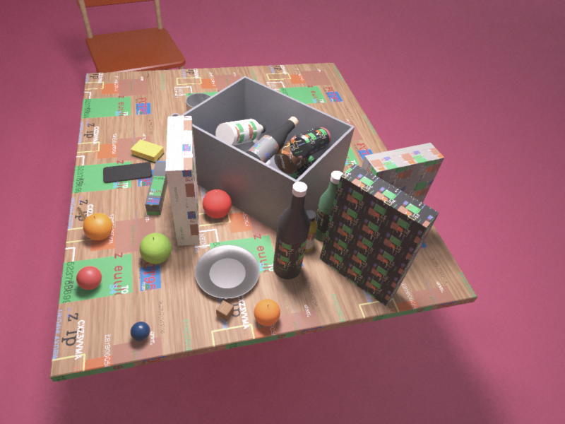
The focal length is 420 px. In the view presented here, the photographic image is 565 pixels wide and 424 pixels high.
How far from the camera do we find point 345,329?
5.736 ft

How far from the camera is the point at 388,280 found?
3.307ft

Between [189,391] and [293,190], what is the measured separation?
1006 mm

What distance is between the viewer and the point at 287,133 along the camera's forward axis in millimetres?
1227

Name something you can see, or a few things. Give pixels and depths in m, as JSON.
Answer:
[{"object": "bottle", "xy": [272, 141], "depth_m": 1.182}, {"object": "sponge", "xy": [147, 151], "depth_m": 1.341}, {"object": "jar", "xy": [309, 142], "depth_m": 1.125}, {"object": "ball", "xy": [89, 278], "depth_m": 0.995}]

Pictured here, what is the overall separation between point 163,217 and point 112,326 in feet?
1.132

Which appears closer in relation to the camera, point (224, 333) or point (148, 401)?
point (224, 333)

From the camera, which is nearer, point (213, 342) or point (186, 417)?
point (213, 342)

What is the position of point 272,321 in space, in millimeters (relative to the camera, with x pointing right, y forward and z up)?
(-22, 976, -254)

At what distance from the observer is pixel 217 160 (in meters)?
1.170

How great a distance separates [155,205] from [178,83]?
69.8 cm

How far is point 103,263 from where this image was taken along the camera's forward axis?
1084mm

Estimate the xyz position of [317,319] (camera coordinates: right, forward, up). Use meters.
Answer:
(0.085, 1.030, -0.262)

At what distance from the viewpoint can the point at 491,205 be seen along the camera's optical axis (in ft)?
7.638

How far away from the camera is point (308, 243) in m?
1.135

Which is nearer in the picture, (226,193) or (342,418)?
(226,193)

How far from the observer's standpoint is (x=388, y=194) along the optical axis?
89.5 cm

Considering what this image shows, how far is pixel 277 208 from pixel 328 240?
0.540 feet
